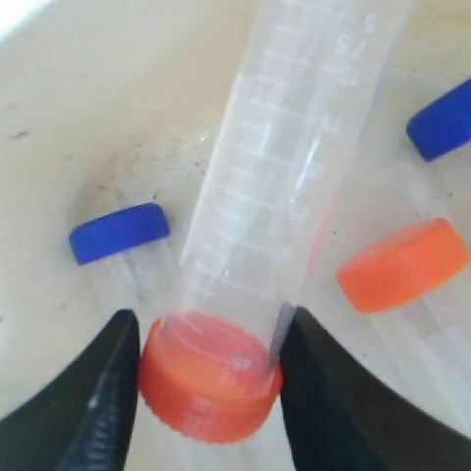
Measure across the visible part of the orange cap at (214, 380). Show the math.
Real size ≈ 3.1 cm
Opposite edges: (141, 358), (275, 399)
Size in the image = √((275 - 141)² + (399 - 358)²) = 140 px
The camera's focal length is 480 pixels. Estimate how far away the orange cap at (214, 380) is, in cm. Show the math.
Distance from the camera = focal length · real size / size in the image = 480 · 3.1 / 140 = 10.6 cm
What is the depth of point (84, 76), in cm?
11.9
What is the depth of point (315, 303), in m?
0.160
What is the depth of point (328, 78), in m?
0.115
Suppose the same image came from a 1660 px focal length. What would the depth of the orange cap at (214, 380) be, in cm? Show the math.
Distance from the camera = focal length · real size / size in the image = 1660 · 3.1 / 140 = 36.8 cm
